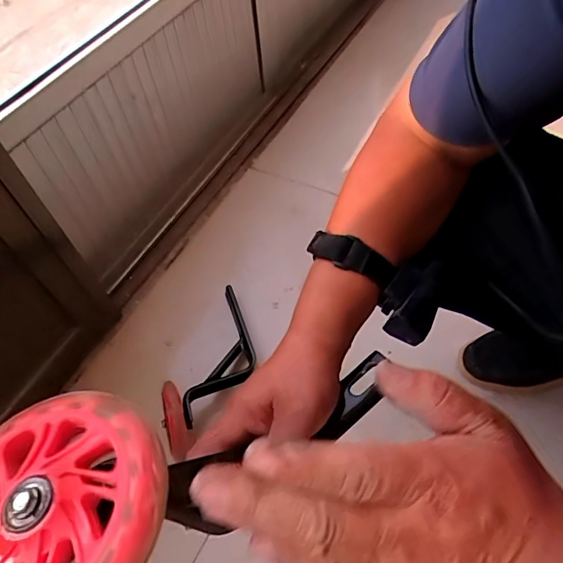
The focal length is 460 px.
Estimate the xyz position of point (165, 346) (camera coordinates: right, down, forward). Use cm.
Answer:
(-19.8, 11.0, 77.6)

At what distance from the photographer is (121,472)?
0.20 m

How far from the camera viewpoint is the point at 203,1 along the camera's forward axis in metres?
0.74

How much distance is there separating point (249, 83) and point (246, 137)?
15.5 centimetres

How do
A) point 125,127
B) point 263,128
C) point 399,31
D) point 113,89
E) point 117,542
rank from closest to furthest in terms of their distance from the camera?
point 117,542, point 113,89, point 125,127, point 263,128, point 399,31

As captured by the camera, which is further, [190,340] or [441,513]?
[190,340]

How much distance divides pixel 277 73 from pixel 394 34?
35.4 centimetres

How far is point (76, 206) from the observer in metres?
0.86

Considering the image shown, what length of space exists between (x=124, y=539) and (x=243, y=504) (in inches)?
1.91

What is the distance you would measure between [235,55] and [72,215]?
1.525 ft

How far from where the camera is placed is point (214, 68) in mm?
935

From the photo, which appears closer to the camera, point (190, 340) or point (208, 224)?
point (190, 340)

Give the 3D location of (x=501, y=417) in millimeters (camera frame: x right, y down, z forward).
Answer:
(102, 64, 212)

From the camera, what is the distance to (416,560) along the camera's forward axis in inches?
7.50

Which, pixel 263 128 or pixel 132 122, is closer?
pixel 132 122

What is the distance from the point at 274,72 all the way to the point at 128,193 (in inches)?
16.85

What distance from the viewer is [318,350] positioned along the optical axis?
32.9cm

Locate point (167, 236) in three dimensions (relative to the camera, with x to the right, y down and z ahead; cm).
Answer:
(-22.1, -8.7, 88.5)

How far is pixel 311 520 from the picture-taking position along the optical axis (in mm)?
184

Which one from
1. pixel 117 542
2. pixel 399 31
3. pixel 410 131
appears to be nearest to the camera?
pixel 117 542

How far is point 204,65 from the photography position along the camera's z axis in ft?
2.96

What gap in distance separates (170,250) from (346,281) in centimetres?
60.1

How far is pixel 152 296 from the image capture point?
859mm
